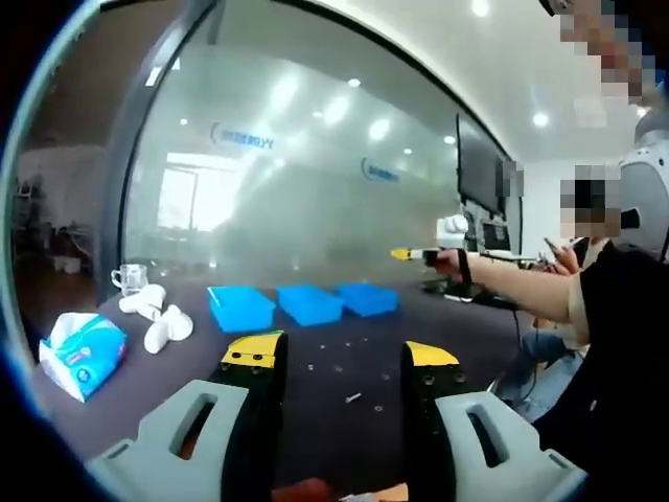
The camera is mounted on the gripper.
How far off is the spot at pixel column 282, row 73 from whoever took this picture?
approx. 715 mm
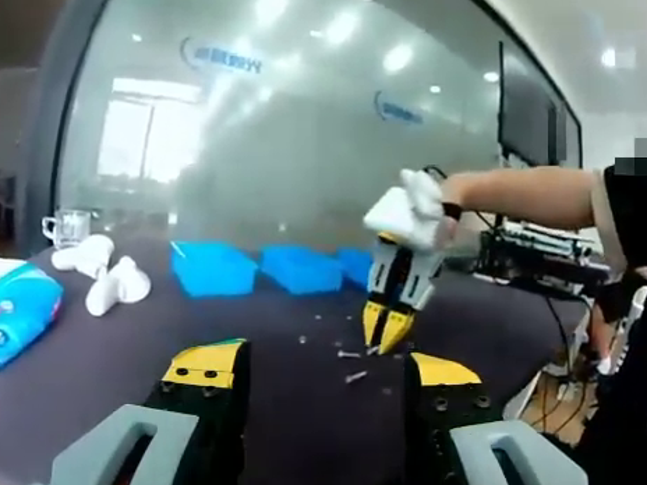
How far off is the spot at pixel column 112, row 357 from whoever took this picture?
approx. 216 mm
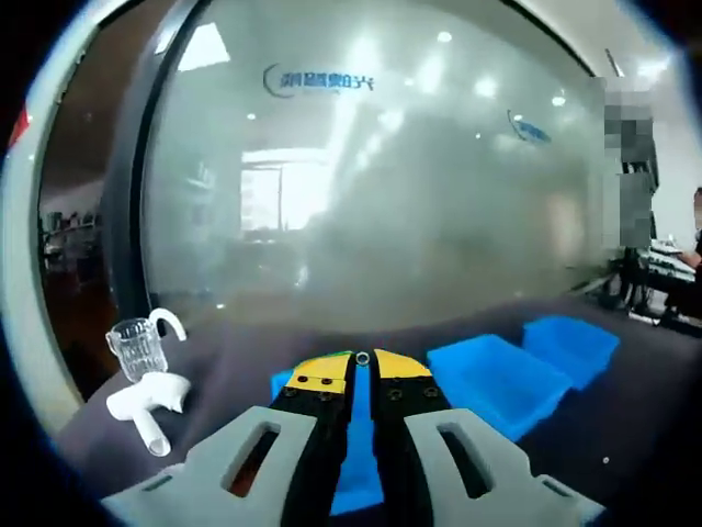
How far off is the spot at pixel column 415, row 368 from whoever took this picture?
approx. 88 mm
